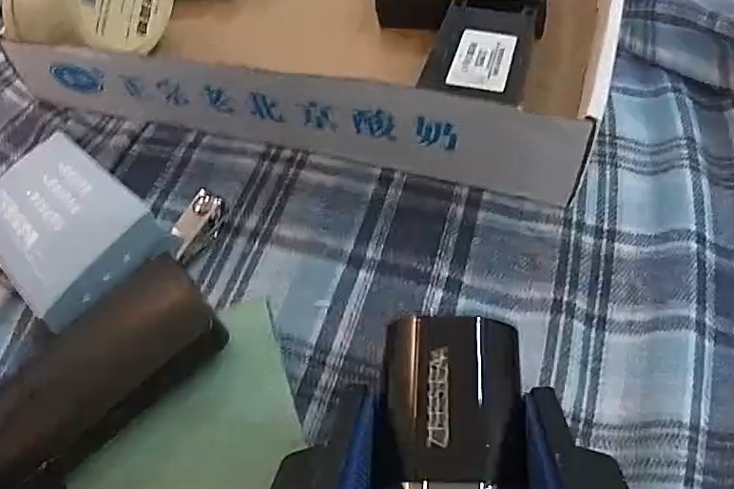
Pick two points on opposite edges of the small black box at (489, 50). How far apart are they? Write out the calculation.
Physical size ≈ 3.4 cm
Opposite edges: (435, 40), (529, 58)
Size in pixels = √((529 - 435)² + (58 - 40)²) = 96 px
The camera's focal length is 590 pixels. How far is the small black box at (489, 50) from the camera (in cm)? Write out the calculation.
Distance = focal length × physical size / size in pixels = 590 × 3.4 / 96 = 20.9 cm
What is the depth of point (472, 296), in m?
0.163
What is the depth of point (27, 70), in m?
0.195
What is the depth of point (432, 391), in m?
0.111
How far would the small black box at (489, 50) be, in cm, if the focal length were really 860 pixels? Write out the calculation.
Distance = focal length × physical size / size in pixels = 860 × 3.4 / 96 = 30.5 cm
